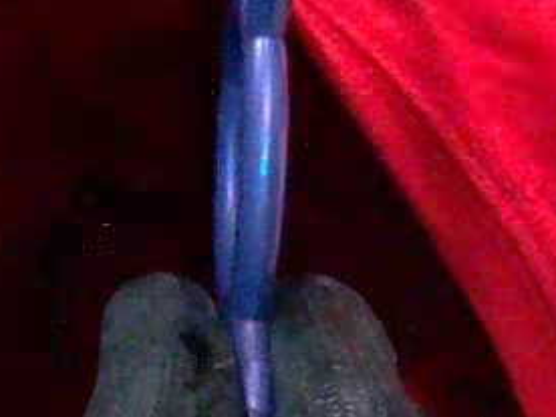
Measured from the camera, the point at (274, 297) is 9.4 cm away.
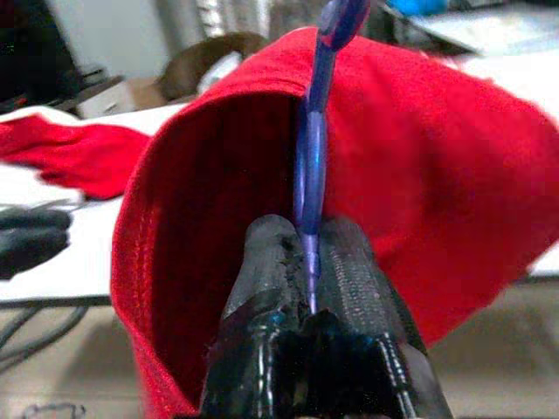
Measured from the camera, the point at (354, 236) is 8.1 cm away.
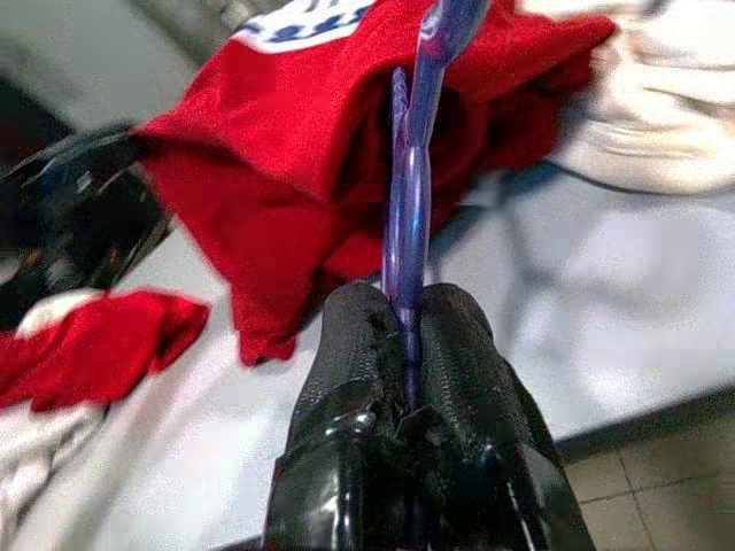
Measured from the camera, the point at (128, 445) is 38.7 cm away.
